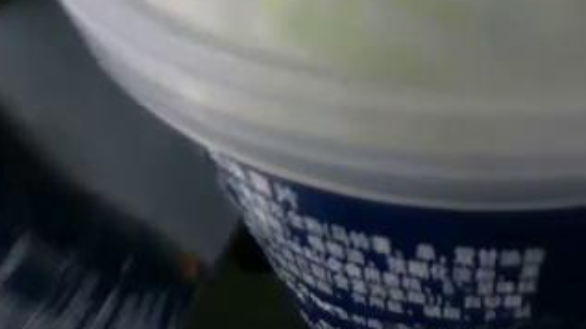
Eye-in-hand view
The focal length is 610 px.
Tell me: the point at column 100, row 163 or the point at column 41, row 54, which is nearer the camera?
Going with the point at column 100, row 163.
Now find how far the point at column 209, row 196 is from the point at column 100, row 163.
6.9 centimeters
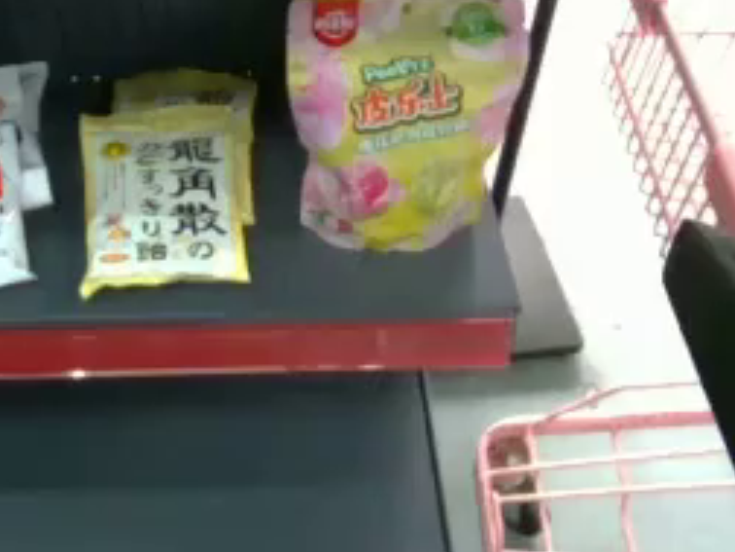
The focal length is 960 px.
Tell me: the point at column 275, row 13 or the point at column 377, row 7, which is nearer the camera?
Going with the point at column 377, row 7.
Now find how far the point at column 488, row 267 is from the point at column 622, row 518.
57.5 centimeters
